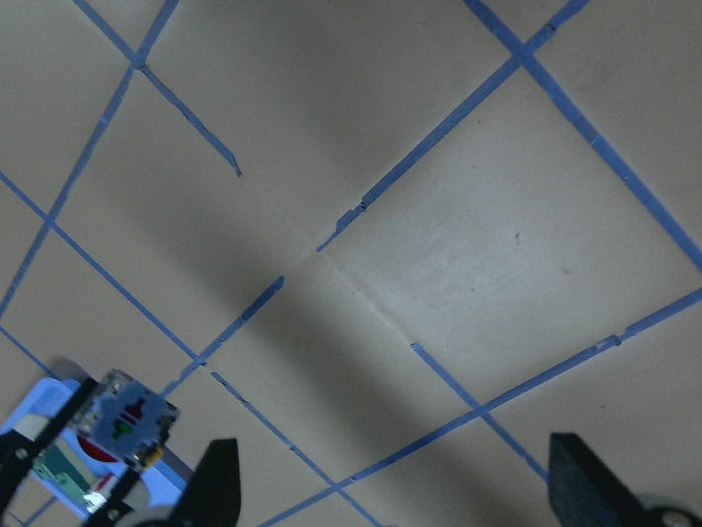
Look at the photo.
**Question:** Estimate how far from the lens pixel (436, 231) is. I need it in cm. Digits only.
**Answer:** 46

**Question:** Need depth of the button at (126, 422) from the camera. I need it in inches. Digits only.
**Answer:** 9

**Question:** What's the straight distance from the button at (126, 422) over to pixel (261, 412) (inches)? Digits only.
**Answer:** 16

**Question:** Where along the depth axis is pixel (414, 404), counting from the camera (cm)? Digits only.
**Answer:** 55

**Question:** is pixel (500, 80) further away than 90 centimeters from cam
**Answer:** no

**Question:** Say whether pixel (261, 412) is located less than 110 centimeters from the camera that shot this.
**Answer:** yes

